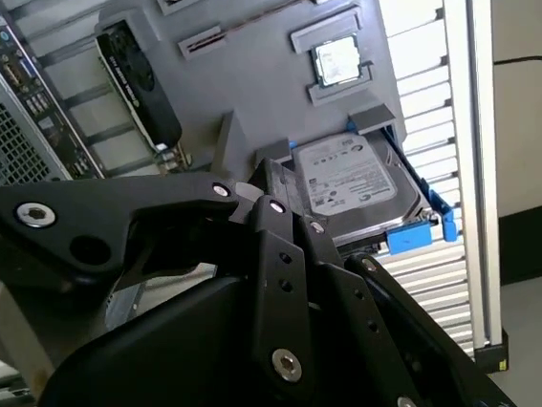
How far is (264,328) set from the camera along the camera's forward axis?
0.223 ft

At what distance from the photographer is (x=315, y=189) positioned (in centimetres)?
29.2

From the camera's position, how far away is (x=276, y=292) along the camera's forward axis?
0.08 meters

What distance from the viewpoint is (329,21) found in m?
0.30

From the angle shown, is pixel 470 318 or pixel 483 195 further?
pixel 470 318

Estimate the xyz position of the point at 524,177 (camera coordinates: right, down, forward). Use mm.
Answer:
(832, -87, 1257)

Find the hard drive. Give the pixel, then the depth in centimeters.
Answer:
(351, 183), 28.1 centimeters

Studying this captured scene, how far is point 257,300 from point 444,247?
42.4 centimetres

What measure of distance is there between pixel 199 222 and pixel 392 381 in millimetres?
60

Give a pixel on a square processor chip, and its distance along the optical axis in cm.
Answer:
(338,59), 30.8 cm

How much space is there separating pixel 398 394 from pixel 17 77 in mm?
339

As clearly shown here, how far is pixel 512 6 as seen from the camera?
1.01 meters

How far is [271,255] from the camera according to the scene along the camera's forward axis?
0.293ft

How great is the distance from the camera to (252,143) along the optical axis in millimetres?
358

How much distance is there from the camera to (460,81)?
34.1 cm

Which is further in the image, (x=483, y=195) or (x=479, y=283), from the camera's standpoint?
(x=479, y=283)

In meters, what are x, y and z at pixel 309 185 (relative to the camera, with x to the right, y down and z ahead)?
(0.030, -0.014, 0.299)

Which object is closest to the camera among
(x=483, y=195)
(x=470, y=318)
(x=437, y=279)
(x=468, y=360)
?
(x=468, y=360)

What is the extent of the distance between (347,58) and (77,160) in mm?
254
